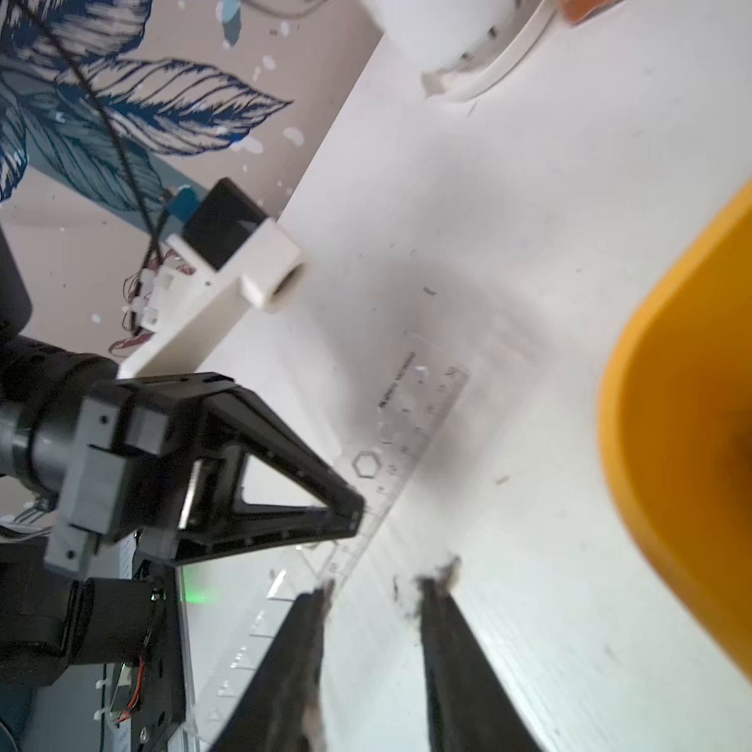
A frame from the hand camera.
lateral gap from the jaws to the ruler located at [405, 430]:
Right 0.022 m
the ruler located at [405, 430] forward separation from the fingertips along the gripper's pointing direction:
0.149 m
